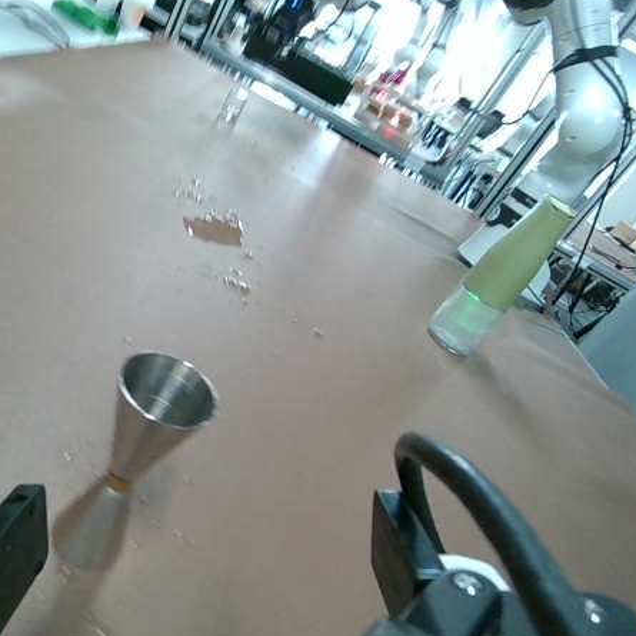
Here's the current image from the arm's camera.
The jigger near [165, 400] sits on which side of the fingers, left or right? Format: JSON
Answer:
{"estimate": "left"}
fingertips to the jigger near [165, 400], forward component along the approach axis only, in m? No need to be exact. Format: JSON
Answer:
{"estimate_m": 0.11}
